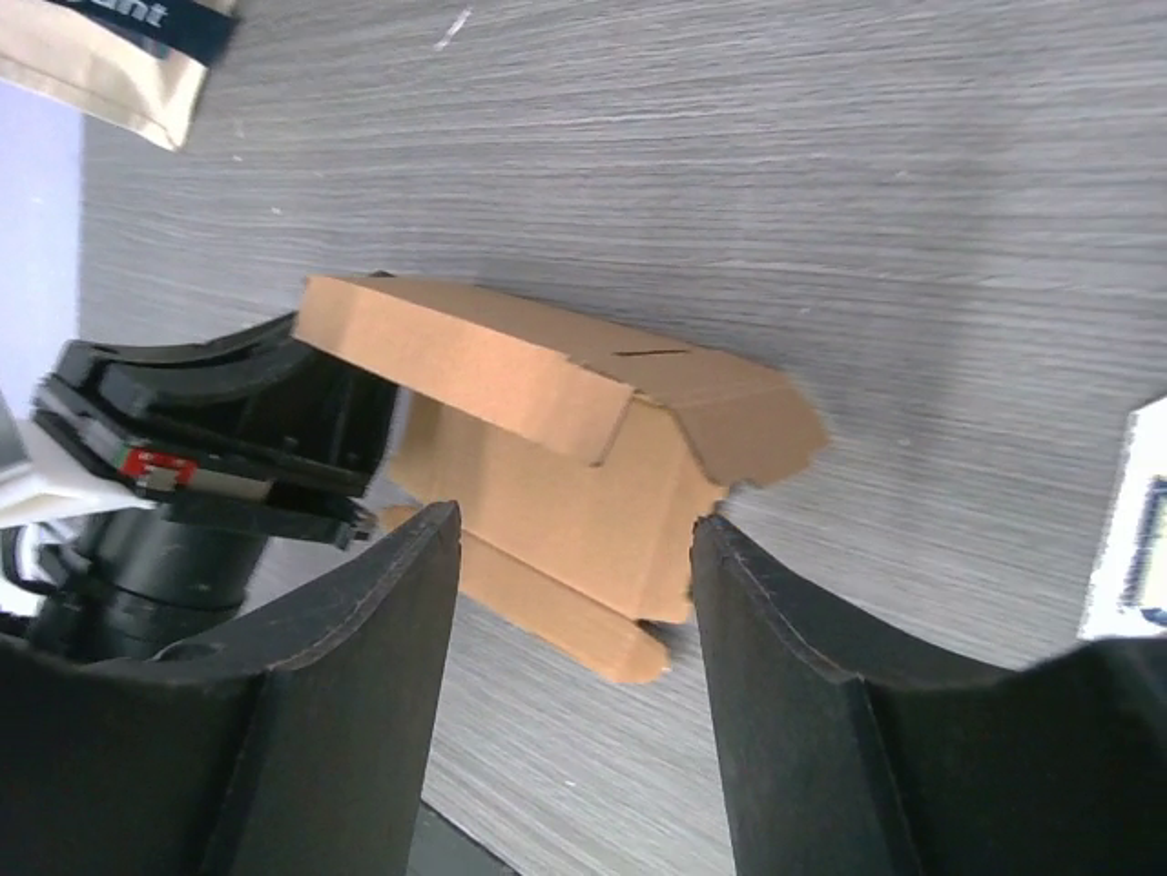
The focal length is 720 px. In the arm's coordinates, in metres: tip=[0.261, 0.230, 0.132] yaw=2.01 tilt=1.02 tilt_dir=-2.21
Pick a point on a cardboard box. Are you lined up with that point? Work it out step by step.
Cardboard box: pixel (580, 437)
Spot straight below the gripper: (787, 484)
Offset right in the picture: about -0.021 m
Offset up in the picture: about 0.016 m
Picture right, in the arm's axes = (cos(yaw), sin(yaw)) = (cos(2.01), sin(2.01)) = (-0.425, 0.905)
Picture up, in the arm's axes = (-sin(yaw), cos(yaw)) = (-0.905, -0.425)
Move = offset right * picture right + offset up * picture up = -0.021 * (-0.425, 0.905) + 0.016 * (-0.905, -0.425) = (-0.006, -0.026) m
Goal = tip + move = (0.261, 0.230) + (-0.006, -0.026) = (0.255, 0.204) m
Length of the move = sqrt((-0.006)^2 + (-0.026)^2) = 0.027 m
Lined up (within 0.02 m)? 0.027 >= 0.02, so no
